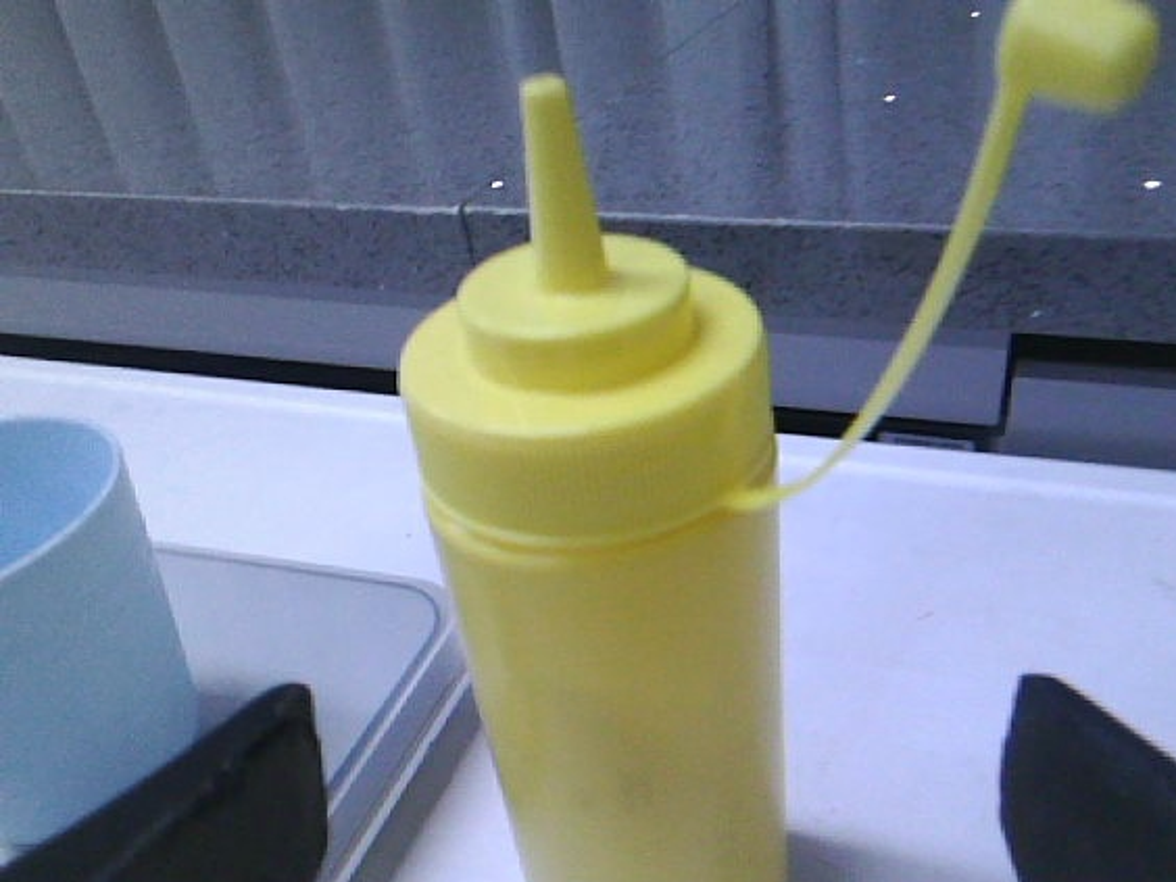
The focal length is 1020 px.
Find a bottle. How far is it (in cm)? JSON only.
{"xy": [586, 390], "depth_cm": 15.0}
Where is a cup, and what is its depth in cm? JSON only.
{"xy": [99, 703], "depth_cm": 23.6}
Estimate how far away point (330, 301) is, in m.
0.50
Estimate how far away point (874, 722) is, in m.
0.31
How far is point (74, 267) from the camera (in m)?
0.55
